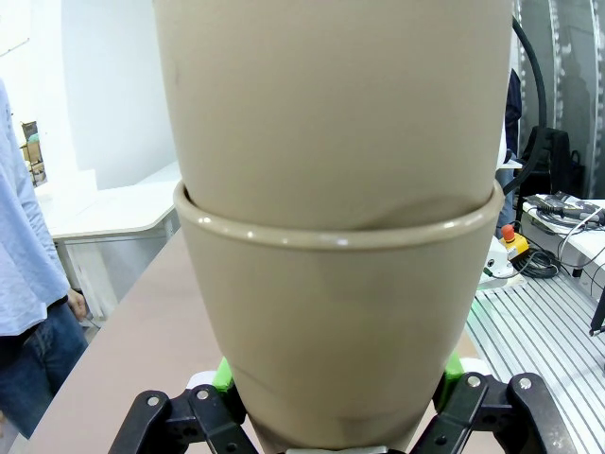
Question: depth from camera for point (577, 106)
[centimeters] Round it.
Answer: 236 centimeters

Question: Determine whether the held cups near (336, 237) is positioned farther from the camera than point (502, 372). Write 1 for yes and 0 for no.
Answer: 0

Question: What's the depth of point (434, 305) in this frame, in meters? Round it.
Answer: 0.07 meters

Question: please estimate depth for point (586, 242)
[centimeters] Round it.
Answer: 73 centimeters

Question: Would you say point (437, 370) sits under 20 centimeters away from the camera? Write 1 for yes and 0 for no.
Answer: 1

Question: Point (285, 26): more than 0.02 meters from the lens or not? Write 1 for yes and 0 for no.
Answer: 1

